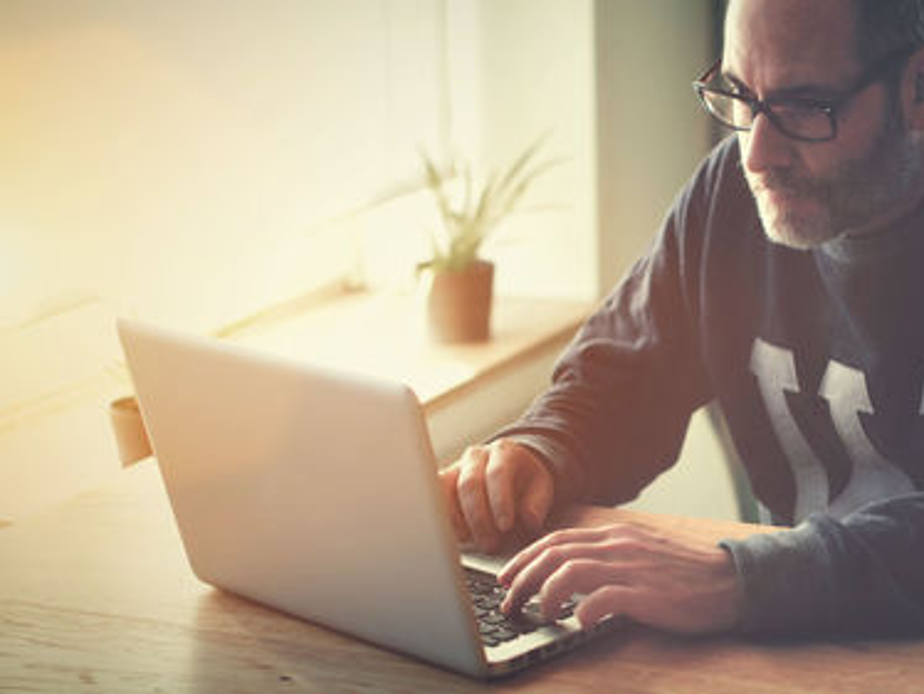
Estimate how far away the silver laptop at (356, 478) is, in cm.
106.4
